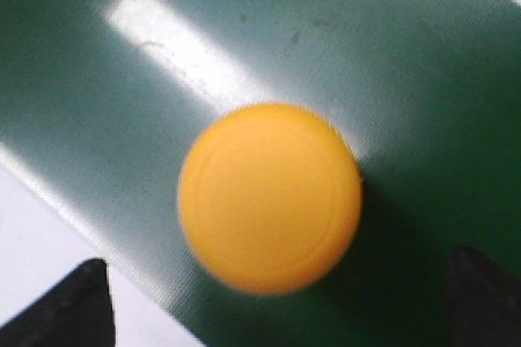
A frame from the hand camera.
Guess how far the yellow button is from the lens. Use centimeters. Round it. Digits only.
11

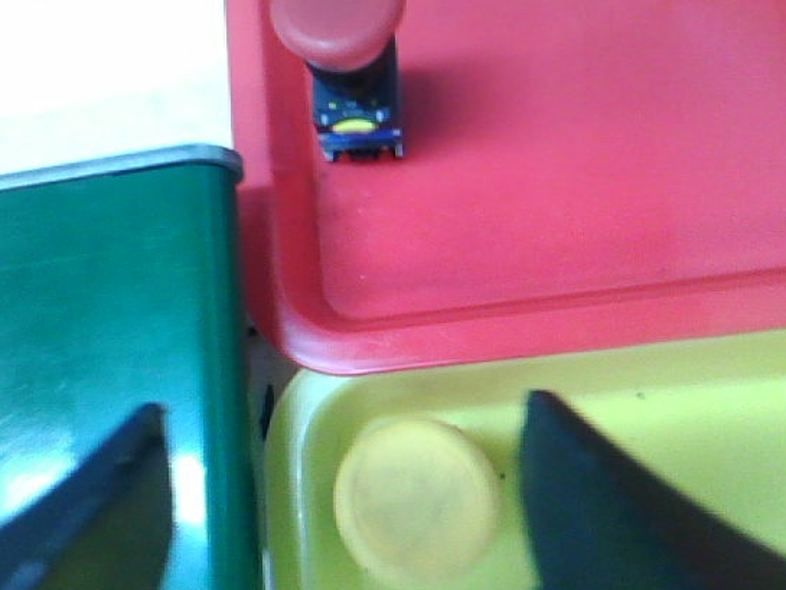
Guess how far the yellow button located at [416, 498] is from the lens. Use centimeters. Round it. Digits only.
16

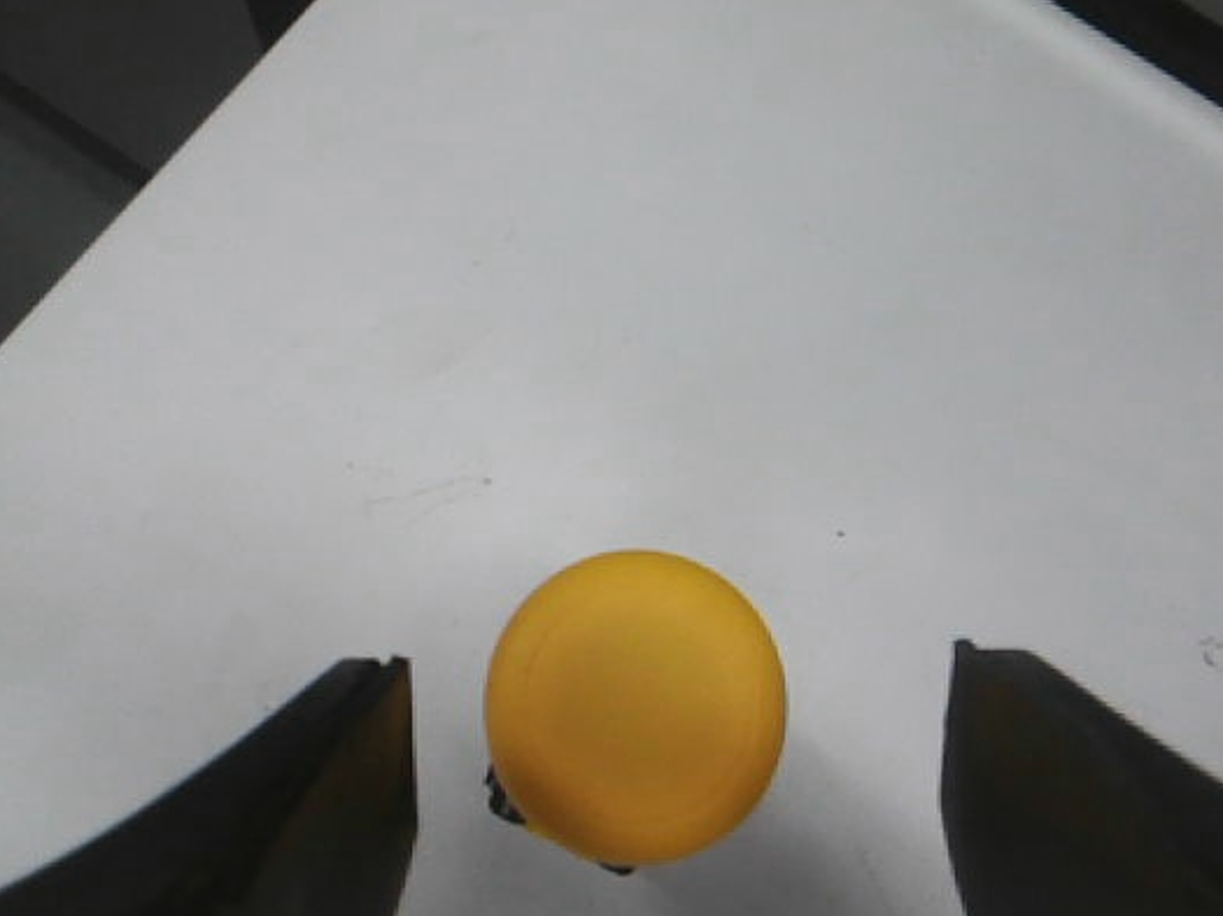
Guess how far the white desk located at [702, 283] is from the lens. Use centimeters. Round it. Digits only.
24

